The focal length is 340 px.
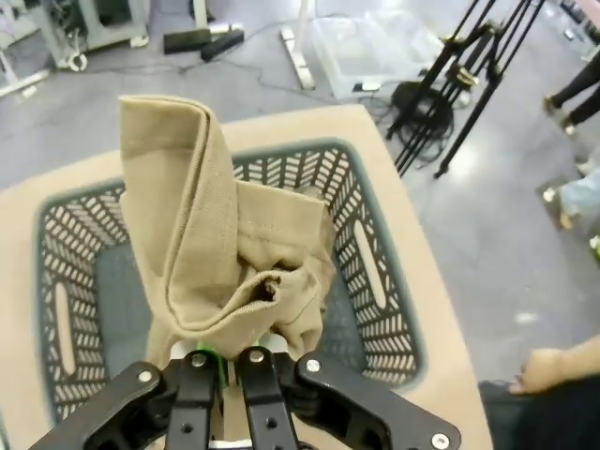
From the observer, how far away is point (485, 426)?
1.082ft

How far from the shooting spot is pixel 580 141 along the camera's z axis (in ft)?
6.03

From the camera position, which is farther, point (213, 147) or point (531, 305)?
point (531, 305)

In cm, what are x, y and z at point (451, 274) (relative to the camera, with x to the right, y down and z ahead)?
(64.6, 17.8, 135.6)

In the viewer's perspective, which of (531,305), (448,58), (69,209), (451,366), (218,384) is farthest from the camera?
(531,305)

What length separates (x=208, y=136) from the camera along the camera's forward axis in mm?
106

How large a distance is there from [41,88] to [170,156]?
2.17 metres

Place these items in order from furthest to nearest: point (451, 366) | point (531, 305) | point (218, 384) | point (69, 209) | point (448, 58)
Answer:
point (531, 305) > point (448, 58) > point (451, 366) > point (69, 209) > point (218, 384)

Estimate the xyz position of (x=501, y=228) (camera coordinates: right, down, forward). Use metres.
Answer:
(0.980, -0.021, 1.468)

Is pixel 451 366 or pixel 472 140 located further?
pixel 472 140

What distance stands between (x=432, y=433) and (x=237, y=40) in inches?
77.19

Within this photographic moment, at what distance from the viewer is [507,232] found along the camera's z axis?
1465mm

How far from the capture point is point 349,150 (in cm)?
29.7

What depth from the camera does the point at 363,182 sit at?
282 mm

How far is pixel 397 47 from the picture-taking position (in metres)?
1.72

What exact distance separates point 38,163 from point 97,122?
0.37 metres

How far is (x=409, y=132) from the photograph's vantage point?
1597mm

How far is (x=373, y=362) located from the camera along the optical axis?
0.33m

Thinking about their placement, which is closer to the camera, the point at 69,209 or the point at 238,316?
the point at 238,316

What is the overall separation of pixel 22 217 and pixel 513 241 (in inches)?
70.72

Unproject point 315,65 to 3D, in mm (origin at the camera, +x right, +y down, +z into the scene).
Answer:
(83, -907, 1699)

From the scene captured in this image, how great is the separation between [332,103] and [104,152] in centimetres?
112.2

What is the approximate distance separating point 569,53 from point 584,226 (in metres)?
2.25
